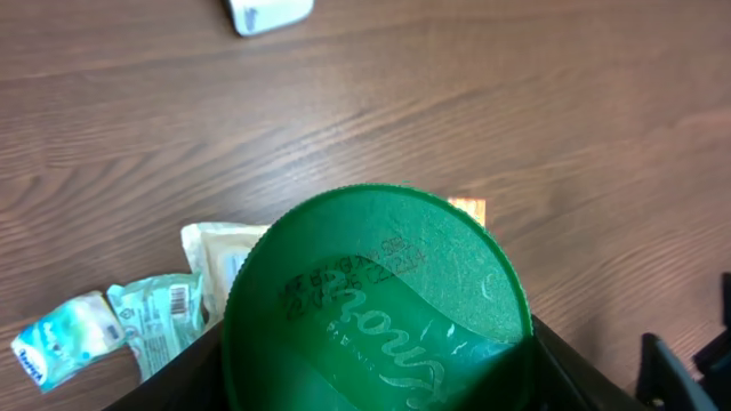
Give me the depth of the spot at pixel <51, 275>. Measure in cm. 33.3 centimetres from the camera.
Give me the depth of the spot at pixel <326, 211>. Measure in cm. 8.0 centimetres from the camera.
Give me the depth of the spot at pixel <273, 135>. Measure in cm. 40.2 centimetres from the camera.
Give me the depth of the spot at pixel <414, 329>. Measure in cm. 7.4 centimetres from the camera.
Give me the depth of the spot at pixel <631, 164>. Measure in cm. 56.6 centimetres from the camera.
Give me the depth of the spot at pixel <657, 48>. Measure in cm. 60.1 centimetres from the camera.
